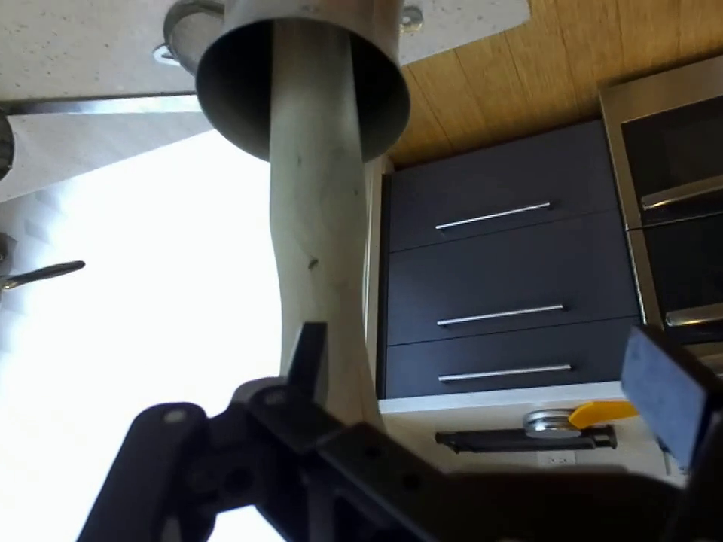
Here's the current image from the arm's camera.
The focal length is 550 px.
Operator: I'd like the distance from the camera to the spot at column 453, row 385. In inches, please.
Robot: About 53 inches.
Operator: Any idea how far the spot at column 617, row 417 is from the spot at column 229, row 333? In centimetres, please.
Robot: Looks like 92 centimetres.
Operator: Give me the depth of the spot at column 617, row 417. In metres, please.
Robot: It's about 1.30 metres away.
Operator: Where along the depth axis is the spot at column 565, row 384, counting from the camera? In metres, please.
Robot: It's 1.23 metres away.
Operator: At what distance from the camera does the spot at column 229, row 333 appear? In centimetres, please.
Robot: The depth is 107 centimetres.
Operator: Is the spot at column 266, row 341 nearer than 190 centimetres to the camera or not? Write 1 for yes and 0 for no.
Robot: 1
